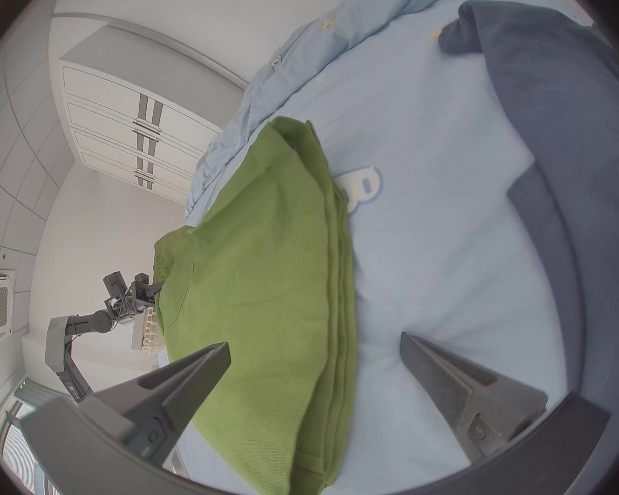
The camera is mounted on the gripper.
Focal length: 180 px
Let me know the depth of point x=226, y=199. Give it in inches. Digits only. 6.6
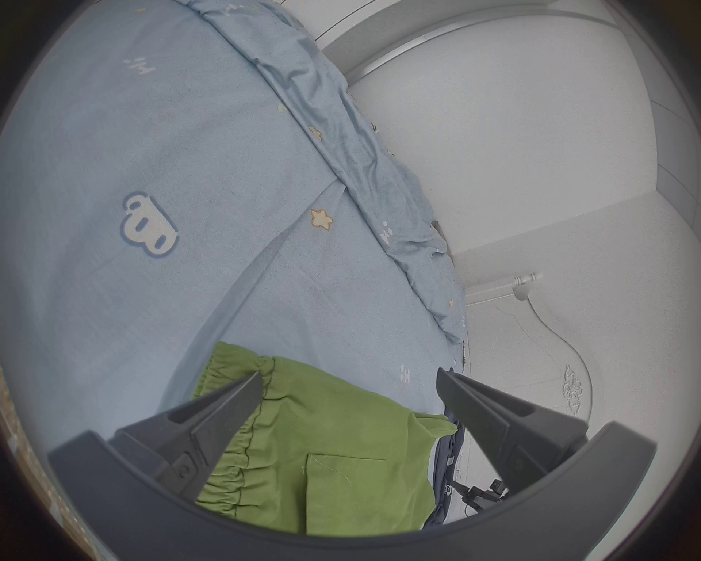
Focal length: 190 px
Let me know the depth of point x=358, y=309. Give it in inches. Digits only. 10.4
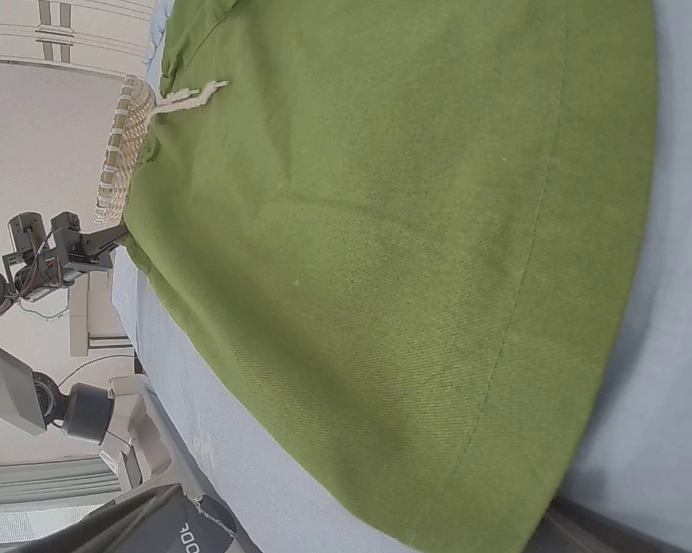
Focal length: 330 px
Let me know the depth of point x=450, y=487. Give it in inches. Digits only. 2.8
